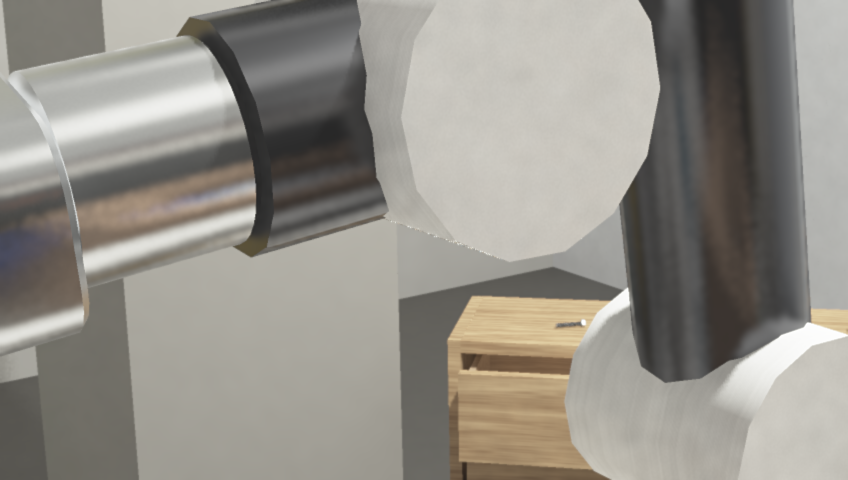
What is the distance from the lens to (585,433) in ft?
1.78

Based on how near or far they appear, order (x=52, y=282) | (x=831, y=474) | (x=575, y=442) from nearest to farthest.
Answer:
(x=52, y=282)
(x=831, y=474)
(x=575, y=442)

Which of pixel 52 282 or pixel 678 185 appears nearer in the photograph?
pixel 52 282

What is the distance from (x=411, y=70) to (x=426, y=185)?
3.0cm

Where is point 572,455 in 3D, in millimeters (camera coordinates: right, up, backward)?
(185, -269, -1690)

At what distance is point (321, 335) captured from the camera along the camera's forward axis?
1.71 metres

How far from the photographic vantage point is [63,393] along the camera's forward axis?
6.493 feet

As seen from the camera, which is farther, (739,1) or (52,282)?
(739,1)

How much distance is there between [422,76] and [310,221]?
0.168ft

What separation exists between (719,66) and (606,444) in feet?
0.53

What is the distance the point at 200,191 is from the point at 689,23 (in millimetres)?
191

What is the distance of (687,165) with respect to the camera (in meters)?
0.47

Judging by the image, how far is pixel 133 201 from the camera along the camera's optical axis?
1.084 ft

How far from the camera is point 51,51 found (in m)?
1.75

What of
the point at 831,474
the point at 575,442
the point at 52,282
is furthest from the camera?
the point at 575,442

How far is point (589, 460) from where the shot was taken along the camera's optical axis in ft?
1.82

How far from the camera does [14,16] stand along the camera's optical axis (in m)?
1.93

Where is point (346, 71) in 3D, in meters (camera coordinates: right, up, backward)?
(-0.020, 0.044, -0.351)

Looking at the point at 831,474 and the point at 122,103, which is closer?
the point at 122,103

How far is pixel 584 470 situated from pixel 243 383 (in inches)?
17.90

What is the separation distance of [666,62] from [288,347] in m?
1.27

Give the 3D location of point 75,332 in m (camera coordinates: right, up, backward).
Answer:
(-0.085, -0.023, -0.330)

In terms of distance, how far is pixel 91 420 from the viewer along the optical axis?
1.83 m
